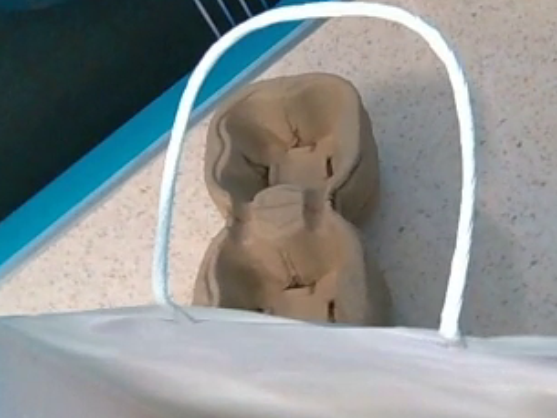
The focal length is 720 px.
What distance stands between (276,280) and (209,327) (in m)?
0.241

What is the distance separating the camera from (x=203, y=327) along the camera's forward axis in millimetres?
200

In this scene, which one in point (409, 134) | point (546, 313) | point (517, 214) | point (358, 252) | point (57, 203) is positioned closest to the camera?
point (358, 252)

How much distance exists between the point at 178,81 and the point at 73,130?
0.347ft

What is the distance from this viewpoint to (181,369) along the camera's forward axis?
0.220 metres

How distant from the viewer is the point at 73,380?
0.231 metres

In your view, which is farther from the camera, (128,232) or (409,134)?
(128,232)

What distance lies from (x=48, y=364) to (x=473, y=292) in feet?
0.973

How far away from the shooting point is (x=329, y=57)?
62.1 cm

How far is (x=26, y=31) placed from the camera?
59.3 centimetres

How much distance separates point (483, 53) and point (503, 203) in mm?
146

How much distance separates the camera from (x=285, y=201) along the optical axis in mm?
427

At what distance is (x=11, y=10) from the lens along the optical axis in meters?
0.578

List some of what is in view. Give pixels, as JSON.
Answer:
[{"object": "white paper bag", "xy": [364, 393]}]

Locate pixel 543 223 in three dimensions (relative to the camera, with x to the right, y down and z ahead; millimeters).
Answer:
(176, 10, 458)

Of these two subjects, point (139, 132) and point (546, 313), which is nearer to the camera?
point (546, 313)

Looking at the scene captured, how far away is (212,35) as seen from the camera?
68.8 centimetres

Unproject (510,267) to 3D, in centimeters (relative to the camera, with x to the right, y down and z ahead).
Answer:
(15.0, 3.8, 45.0)
